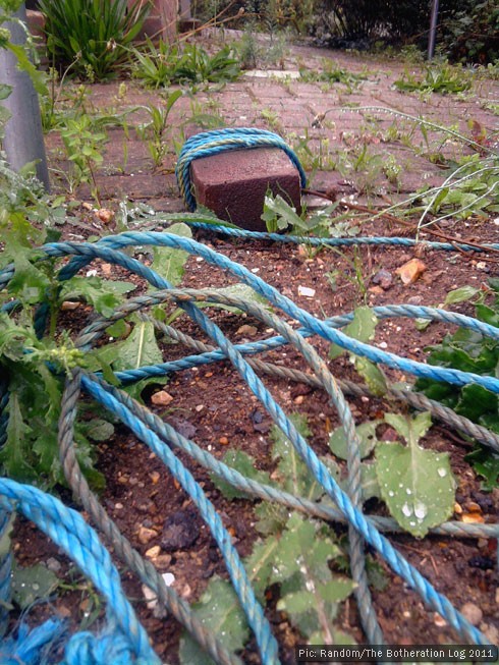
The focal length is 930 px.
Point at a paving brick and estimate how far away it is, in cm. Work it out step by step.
Pixel: (244, 183)
Opposite edges: (195, 187), (298, 179)
Size in pixels = sqrt((298 - 195)^2 + (187 - 179)^2) = 103 px
Real size ≈ 9.6 cm
Depth = focal length * real size / size in pixels = 930 * 9.6 / 103 = 86.7 cm
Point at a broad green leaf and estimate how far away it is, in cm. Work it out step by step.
Pixel: (414, 479)
Opposite edges: (398, 416), (427, 532)
Size in pixels = sqrt((427 - 398)^2 + (532 - 416)^2) = 120 px
Real size ≈ 7.1 cm
Depth = focal length * real size / size in pixels = 930 * 7.1 / 120 = 55.0 cm
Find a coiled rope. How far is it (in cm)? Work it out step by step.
Pixel: (223, 146)
Opposite edges: (176, 165), (283, 140)
Size in pixels = sqrt((283 - 176)^2 + (165 - 140)^2) = 110 px
Real size ≈ 10.4 cm
Depth = focal length * real size / size in pixels = 930 * 10.4 / 110 = 87.9 cm
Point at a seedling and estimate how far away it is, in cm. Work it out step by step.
Pixel: (280, 559)
Opposite edges: (241, 647), (305, 419)
Size in pixels = sqrt((305 - 241)^2 + (647 - 419)^2) = 237 px
Real size ≈ 13.1 cm
Depth = focal length * real size / size in pixels = 930 * 13.1 / 237 = 51.4 cm
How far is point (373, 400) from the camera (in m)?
0.642
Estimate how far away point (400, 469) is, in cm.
56.4
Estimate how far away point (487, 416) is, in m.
0.604
